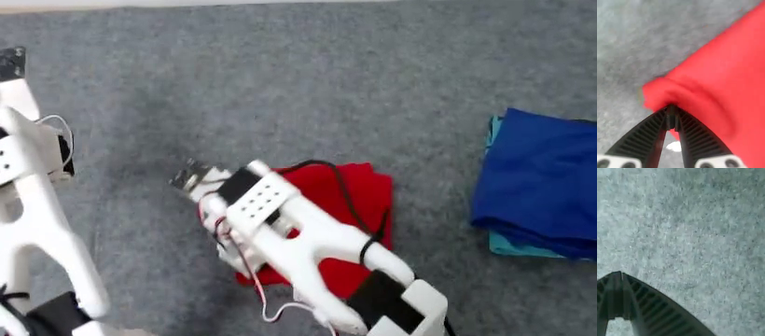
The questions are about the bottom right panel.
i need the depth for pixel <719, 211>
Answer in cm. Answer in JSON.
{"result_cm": 22.1}
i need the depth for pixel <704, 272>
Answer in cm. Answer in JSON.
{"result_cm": 23.1}
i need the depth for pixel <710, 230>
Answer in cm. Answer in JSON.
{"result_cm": 22.4}
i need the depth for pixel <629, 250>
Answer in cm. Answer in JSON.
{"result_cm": 22.1}
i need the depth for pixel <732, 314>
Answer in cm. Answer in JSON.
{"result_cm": 24.0}
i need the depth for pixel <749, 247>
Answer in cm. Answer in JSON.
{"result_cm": 22.9}
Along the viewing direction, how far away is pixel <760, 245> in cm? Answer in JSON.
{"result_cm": 22.9}
